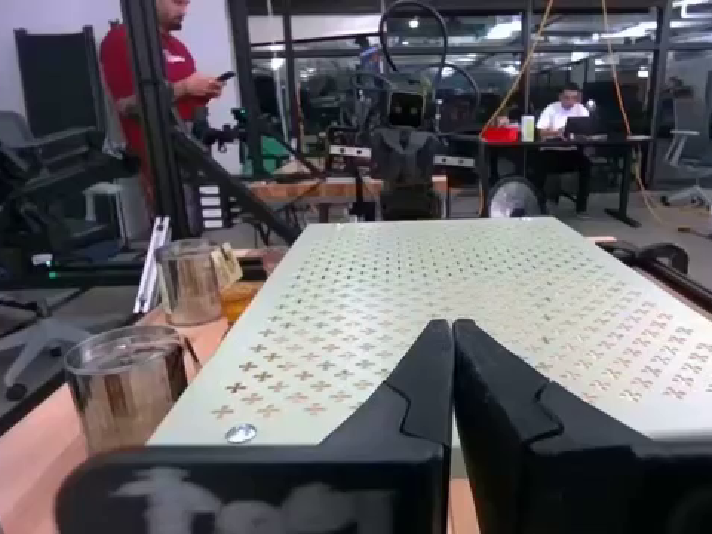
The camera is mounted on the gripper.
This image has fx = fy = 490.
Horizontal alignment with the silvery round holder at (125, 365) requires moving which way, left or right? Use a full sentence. Relative to my fingers, the silvery round holder at (125, 365) is on my left.
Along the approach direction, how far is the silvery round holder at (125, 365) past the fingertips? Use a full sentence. Along the gripper's pointing direction, the silvery round holder at (125, 365) lies ahead of the fingertips by 20.3 centimetres.
